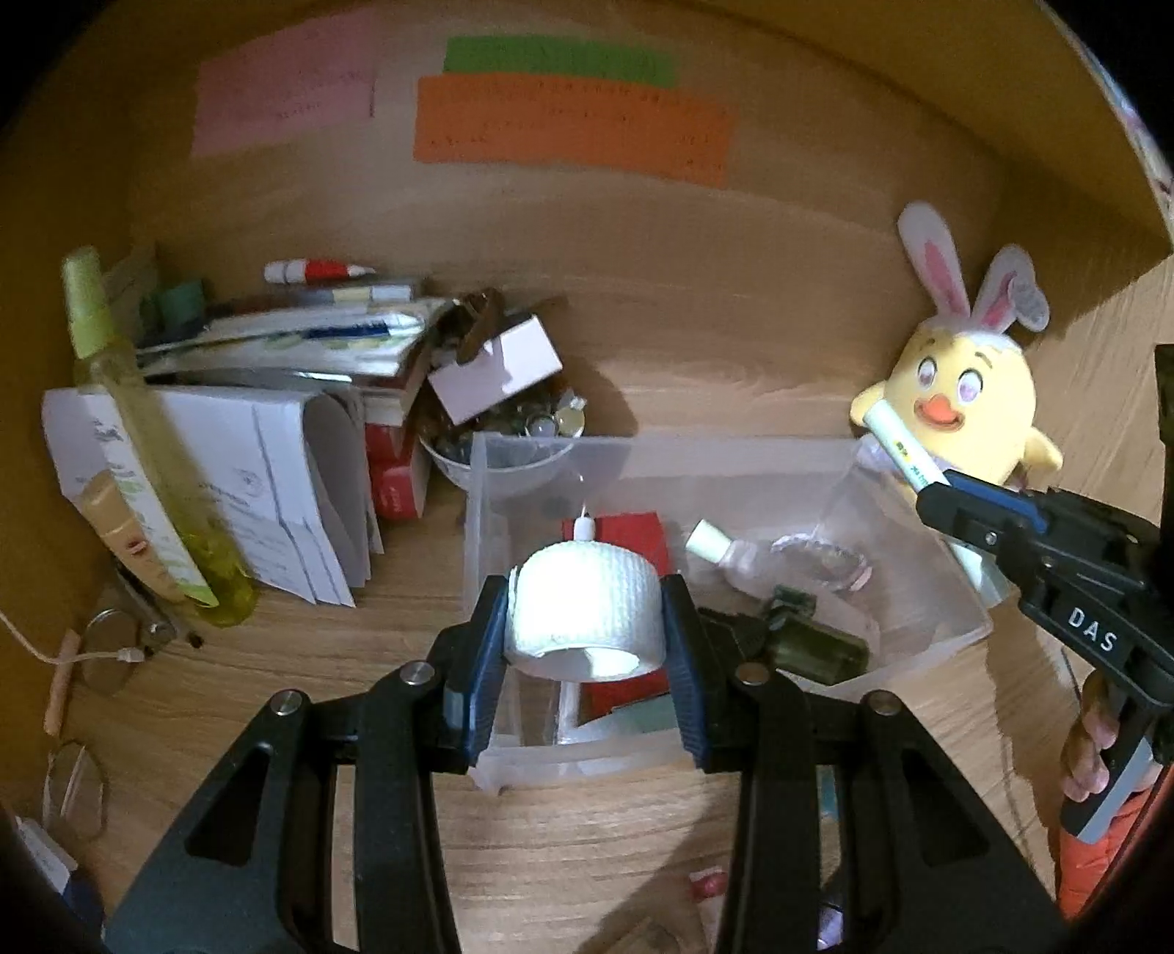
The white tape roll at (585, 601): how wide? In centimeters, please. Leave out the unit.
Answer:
3.6
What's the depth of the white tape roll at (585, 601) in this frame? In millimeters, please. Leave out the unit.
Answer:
96
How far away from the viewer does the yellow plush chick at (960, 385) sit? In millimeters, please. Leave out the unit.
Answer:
260
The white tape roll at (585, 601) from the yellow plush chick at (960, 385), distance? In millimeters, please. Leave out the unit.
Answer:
351
